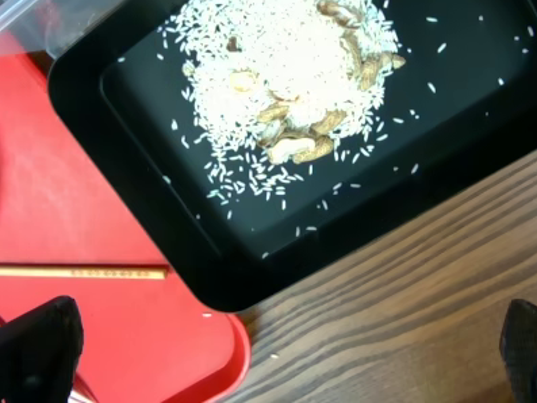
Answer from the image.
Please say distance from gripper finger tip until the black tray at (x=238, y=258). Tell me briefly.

218 mm from the fingertips.

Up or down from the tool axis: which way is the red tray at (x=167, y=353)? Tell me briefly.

Go down.

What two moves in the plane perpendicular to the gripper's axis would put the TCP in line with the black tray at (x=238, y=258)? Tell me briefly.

It's 37 mm to the left and 120 mm down.

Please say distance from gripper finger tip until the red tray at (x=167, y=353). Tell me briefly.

283 mm from the fingertips.

